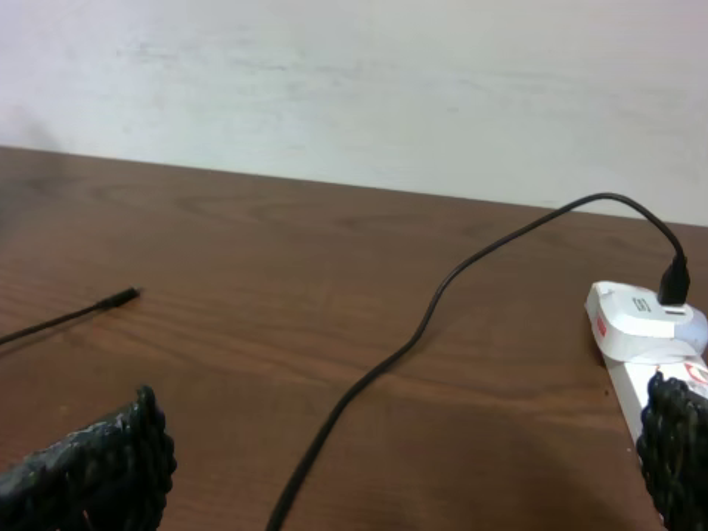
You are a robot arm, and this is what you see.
What's the range from the camera to the spot at pixel (418, 121) in centimeters? Answer in JSON. -> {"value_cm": 56.6}
Farther one, the spot at pixel (562, 83) or the spot at pixel (189, 409)? Answer in JSON. -> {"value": "spot at pixel (562, 83)"}
What's the z-distance of the spot at pixel (170, 43) from the camera in centimeters? Answer in JSON. -> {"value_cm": 58.9}
So how far is the spot at pixel (189, 409) from the spot at pixel (257, 75) in centimeters? Answer in JSON. -> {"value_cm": 41.7}
Identify the one closer to the camera: the spot at pixel (564, 453) or the spot at pixel (257, 75). Answer in JSON. -> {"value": "spot at pixel (564, 453)"}
